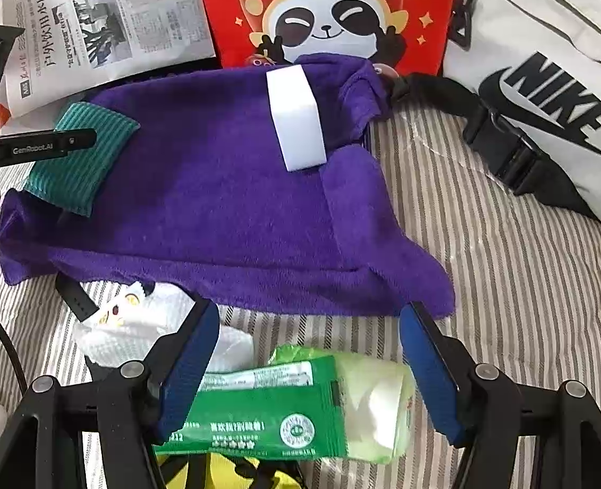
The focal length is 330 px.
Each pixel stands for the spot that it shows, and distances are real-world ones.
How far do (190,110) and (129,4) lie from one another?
0.448 feet

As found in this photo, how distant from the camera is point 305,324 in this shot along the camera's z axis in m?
0.197

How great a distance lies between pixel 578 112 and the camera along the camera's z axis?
0.162m

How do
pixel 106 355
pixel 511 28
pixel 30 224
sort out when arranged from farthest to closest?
1. pixel 30 224
2. pixel 511 28
3. pixel 106 355

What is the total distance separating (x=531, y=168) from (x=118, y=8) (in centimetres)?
40.7

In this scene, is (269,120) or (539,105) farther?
(269,120)

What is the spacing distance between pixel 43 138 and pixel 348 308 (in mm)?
245

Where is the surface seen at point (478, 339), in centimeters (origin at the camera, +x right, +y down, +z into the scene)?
(11.1, 6.1, 17.9)

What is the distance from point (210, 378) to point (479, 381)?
14.0cm

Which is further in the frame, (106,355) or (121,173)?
(121,173)

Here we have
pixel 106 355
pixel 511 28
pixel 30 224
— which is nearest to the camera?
pixel 106 355

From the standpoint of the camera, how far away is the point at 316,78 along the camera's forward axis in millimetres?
271

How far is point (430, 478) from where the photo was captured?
5.63 inches

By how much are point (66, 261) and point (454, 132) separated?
343mm

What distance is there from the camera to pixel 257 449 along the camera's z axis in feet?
0.438

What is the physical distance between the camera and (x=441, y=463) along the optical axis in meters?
0.146

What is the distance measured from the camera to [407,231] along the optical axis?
0.221 metres

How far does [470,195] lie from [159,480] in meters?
0.257

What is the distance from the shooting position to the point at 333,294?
18.0 cm

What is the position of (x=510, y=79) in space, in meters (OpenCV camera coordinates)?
(0.169, -0.129, 0.200)

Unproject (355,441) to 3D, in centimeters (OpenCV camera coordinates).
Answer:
(2.6, 9.6, 13.7)

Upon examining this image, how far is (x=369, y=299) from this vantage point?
18.3cm

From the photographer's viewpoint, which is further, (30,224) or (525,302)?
(30,224)
